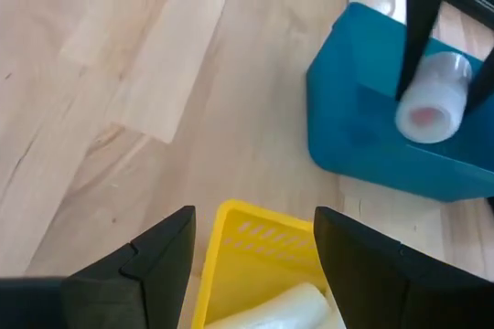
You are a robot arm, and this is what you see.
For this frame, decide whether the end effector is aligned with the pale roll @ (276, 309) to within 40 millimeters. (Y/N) N.
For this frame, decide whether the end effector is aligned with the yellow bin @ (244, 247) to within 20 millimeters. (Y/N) N.
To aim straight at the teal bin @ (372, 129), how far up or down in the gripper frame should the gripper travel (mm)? Up: 13 millimeters.
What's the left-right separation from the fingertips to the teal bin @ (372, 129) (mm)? Right: 77 millimeters.
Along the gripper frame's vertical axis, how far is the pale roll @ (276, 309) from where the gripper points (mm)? Down: 73 millimeters.
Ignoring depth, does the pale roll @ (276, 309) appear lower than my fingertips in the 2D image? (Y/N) Y.
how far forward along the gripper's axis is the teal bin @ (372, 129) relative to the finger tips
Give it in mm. About 86 millimeters.
